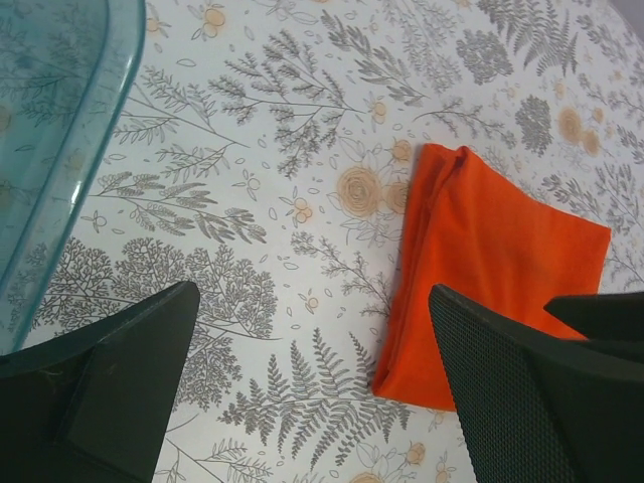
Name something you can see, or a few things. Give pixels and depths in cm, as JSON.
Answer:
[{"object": "orange-red square", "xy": [493, 251], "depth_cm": 32.7}]

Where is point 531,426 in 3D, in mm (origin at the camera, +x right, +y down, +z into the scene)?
(44, 36, 79)

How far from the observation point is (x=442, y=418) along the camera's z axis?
338mm

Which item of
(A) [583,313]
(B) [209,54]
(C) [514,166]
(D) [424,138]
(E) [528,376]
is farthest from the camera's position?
(C) [514,166]

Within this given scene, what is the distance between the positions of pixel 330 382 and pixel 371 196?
0.477 ft

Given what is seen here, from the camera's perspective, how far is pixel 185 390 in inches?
9.72

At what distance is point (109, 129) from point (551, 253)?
1.234 feet

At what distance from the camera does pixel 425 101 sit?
1.111 ft

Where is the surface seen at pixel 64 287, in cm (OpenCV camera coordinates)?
(-14.0, 2.4, 22.0)

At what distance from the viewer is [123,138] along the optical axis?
0.772 feet

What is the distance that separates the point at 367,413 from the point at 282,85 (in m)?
0.25

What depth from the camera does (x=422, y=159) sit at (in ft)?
1.07

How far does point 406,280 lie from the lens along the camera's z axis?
31.2 cm

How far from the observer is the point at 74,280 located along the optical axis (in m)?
0.22

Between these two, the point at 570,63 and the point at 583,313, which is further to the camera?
the point at 570,63

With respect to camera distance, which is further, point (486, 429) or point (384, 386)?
point (384, 386)

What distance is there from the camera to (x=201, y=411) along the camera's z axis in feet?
0.82

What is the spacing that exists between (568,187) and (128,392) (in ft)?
1.54
